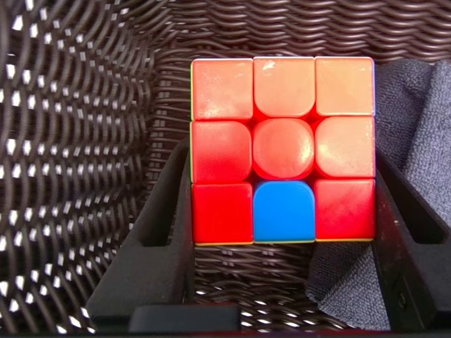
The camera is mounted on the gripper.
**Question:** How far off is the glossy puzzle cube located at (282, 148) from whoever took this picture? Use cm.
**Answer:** 10.5 centimeters

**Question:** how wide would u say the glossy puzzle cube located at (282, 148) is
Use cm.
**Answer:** 6.0 centimeters

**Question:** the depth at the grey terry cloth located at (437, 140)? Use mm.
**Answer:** 135 millimeters

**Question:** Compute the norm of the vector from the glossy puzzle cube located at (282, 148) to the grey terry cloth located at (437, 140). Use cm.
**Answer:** 7.4 centimeters

